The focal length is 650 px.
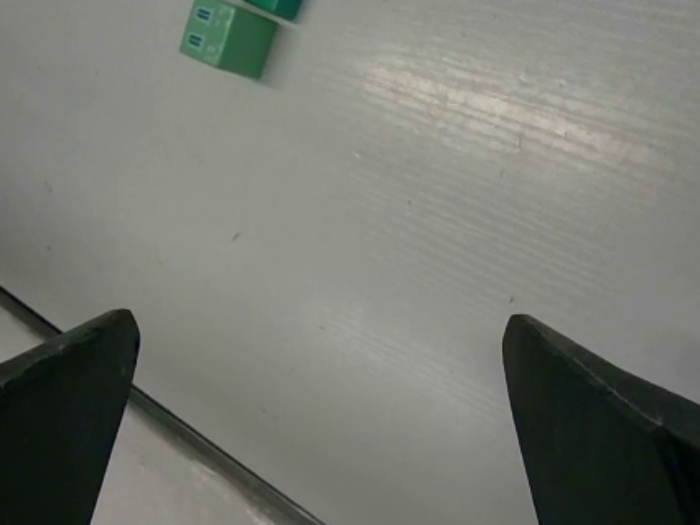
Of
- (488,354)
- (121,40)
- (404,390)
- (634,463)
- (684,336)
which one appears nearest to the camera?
(634,463)

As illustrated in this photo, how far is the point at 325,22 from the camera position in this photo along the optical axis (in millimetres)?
296

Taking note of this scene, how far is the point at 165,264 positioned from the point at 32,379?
262 mm

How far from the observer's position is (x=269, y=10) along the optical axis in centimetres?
29.8

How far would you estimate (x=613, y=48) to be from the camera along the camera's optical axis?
231 mm

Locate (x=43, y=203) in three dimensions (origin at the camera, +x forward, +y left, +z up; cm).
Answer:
(41.8, 20.1, 3.9)

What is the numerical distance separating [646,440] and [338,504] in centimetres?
24.6

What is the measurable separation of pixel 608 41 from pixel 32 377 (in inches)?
8.58

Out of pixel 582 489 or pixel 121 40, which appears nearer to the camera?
pixel 582 489

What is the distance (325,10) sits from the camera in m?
0.296

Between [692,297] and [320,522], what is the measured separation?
196 mm

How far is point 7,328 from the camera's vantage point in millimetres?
436

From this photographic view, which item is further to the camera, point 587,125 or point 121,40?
point 121,40

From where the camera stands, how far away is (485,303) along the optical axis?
262 mm

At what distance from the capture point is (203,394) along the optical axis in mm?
348

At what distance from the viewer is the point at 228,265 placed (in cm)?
33.4

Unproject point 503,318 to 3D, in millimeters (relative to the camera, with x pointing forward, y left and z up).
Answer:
(258, -61, -22)

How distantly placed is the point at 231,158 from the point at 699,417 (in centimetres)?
27.6

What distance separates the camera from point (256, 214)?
0.323 metres

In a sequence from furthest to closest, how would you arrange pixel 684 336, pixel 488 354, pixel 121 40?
pixel 121 40
pixel 488 354
pixel 684 336

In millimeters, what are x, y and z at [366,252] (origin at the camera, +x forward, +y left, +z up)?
(290, -7, 5)

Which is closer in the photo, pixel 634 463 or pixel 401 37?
pixel 634 463

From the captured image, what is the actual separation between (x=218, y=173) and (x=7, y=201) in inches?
7.81
